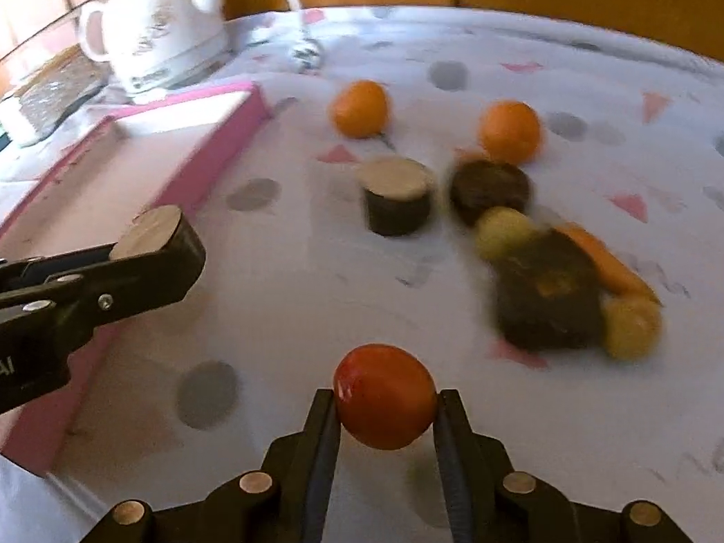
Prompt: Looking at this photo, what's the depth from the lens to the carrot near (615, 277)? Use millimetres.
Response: 167 mm

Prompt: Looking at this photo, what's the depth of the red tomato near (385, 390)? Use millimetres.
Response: 110 mm

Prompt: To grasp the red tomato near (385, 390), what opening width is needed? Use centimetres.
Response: 2.7 cm

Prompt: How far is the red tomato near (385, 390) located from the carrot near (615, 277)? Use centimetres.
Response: 12.0 cm

